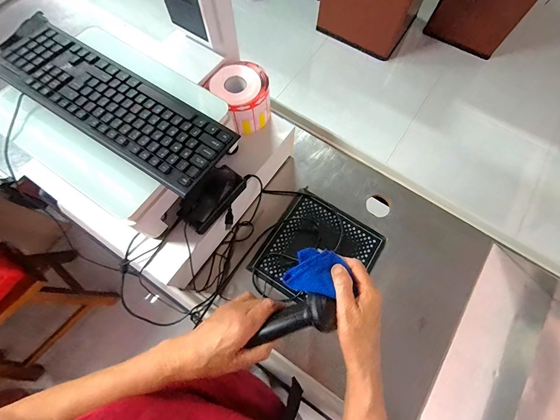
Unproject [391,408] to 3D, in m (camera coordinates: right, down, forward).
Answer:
(0.225, 0.398, 0.564)

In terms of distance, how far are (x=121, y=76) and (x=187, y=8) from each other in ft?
0.567

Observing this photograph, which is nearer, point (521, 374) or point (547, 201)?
point (521, 374)

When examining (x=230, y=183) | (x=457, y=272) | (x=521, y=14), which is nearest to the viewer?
(x=230, y=183)

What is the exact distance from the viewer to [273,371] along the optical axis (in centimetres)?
58.2

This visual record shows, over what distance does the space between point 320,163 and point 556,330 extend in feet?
2.722

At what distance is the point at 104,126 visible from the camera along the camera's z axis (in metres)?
0.437

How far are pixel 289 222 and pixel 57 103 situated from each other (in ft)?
1.541

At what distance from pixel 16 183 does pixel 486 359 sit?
47.24 inches

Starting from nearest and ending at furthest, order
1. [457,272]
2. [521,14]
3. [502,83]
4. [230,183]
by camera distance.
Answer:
[230,183]
[457,272]
[521,14]
[502,83]

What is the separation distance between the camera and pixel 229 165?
57.3cm

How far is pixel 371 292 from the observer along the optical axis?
0.352 meters

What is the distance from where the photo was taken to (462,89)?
174.4 centimetres

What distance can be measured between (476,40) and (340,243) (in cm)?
185.0

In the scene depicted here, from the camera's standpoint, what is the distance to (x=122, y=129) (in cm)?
43.5

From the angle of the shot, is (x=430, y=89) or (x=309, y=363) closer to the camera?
(x=309, y=363)

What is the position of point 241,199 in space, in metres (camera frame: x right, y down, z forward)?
(-0.079, -0.022, 0.592)

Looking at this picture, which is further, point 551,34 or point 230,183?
point 551,34

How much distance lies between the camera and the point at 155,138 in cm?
43.4

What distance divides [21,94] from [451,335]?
0.899m

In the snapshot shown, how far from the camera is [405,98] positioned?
1.699 meters

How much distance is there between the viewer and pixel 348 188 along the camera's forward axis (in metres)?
0.702

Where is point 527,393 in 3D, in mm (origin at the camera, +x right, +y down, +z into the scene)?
(690, 512, 768)
